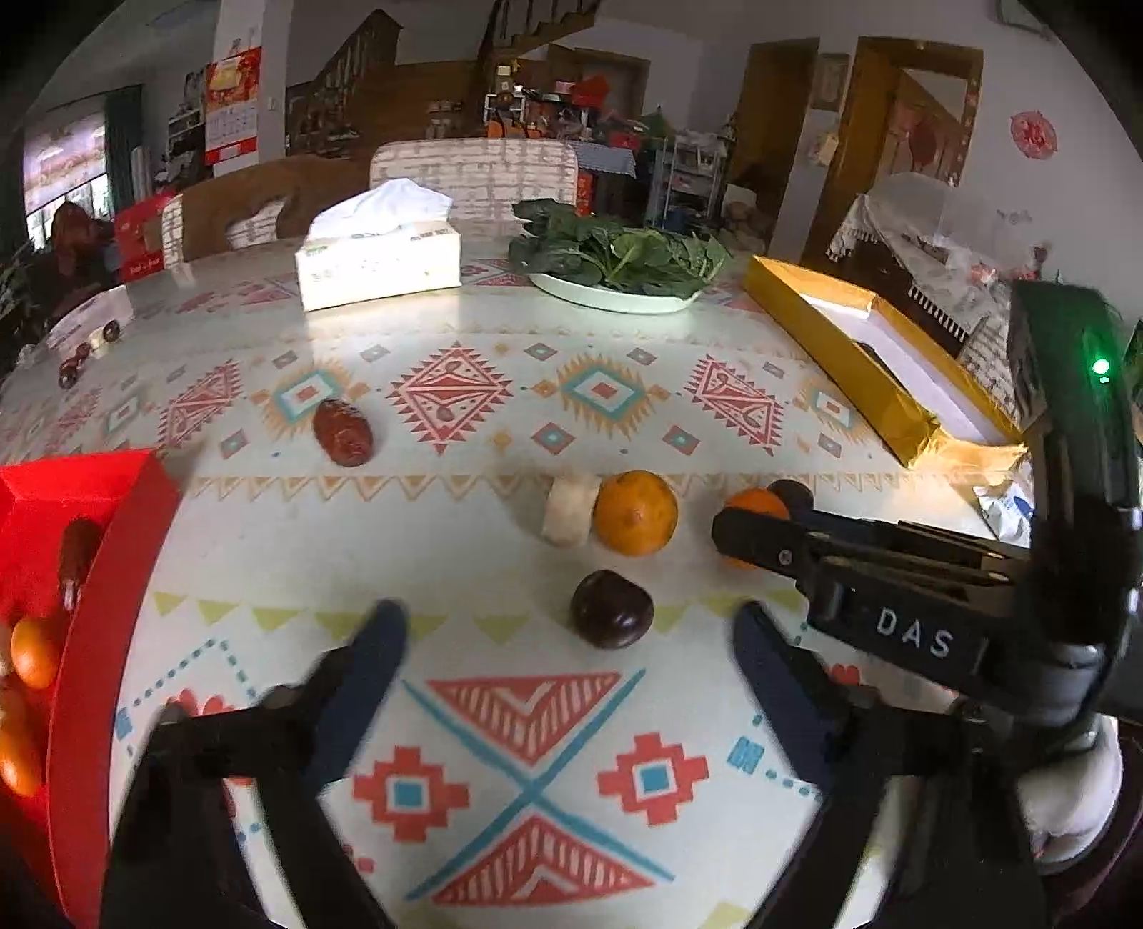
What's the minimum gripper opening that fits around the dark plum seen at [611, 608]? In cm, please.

Maybe 2.8 cm.

